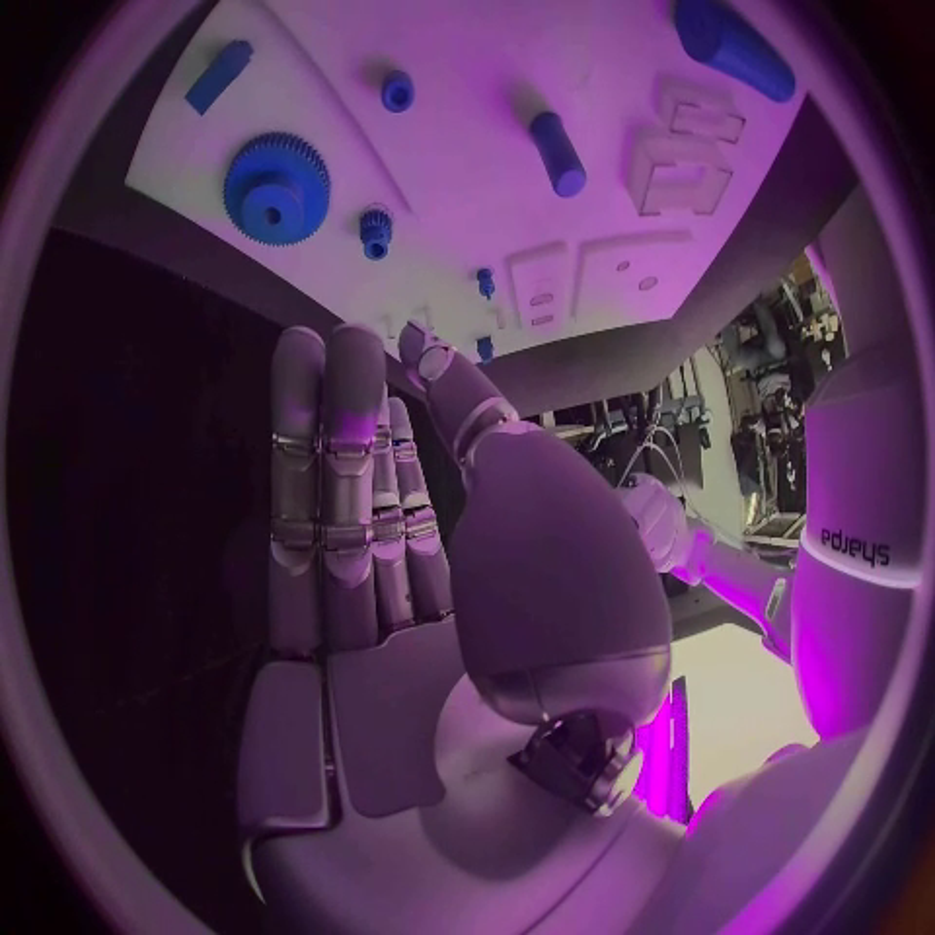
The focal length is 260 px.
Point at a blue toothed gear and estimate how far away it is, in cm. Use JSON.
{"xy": [374, 224], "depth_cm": 13.0}
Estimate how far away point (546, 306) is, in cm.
24.6
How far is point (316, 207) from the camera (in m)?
0.105
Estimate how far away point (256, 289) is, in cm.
15.4
